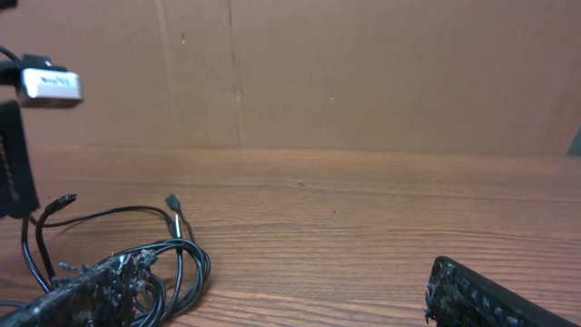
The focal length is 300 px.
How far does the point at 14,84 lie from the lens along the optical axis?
0.25 metres

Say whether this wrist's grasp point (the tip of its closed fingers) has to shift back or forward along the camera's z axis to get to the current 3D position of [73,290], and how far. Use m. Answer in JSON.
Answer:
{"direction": "back", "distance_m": 0.029}

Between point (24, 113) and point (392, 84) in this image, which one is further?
point (24, 113)

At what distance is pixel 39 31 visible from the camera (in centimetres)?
59.1

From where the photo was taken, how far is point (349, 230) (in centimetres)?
38.7

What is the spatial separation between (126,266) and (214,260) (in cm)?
27.6

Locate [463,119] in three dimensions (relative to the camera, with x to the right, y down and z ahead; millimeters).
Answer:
(339, -82, 567)

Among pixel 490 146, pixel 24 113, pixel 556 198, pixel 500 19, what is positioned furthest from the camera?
pixel 24 113

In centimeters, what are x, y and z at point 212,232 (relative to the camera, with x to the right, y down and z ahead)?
(-10.0, 9.4, 39.0)

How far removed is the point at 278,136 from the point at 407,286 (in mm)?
398

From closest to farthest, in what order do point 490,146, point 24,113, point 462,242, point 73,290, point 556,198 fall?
point 73,290 → point 462,242 → point 556,198 → point 490,146 → point 24,113

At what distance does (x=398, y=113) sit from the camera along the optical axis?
57.6 cm

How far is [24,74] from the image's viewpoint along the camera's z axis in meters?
0.24

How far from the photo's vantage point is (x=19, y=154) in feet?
0.67

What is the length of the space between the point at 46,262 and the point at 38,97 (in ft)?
0.70

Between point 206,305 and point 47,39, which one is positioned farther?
point 47,39

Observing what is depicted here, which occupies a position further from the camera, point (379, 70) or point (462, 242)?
point (379, 70)

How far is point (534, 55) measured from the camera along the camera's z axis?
0.51 m

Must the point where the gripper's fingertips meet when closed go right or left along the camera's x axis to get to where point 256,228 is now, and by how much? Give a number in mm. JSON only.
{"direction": "left", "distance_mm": 43}

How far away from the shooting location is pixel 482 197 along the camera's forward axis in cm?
44.6

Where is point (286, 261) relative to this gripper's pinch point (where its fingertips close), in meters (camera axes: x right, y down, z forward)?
(-0.002, 0.080, 0.246)

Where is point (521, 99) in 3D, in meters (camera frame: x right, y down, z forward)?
(0.432, -0.116, 0.540)

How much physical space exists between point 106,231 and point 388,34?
547 millimetres

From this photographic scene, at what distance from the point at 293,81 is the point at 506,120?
1.358ft

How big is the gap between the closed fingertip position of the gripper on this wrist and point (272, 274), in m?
0.25

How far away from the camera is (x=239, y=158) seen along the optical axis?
597mm

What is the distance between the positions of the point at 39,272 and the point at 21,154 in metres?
0.20
